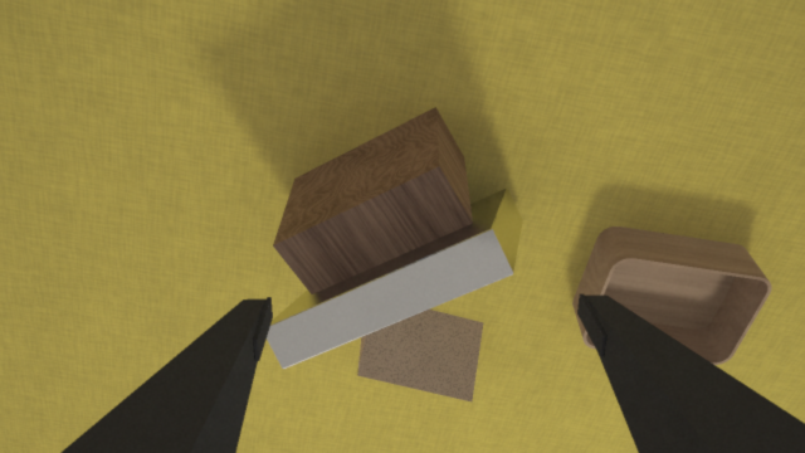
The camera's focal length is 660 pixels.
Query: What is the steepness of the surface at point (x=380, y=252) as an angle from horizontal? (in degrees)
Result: 0 degrees.
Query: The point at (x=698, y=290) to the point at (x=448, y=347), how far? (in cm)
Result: 15.9 cm.
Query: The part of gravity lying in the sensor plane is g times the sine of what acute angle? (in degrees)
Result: 33 degrees.
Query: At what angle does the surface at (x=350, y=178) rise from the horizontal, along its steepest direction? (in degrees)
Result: 90 degrees.
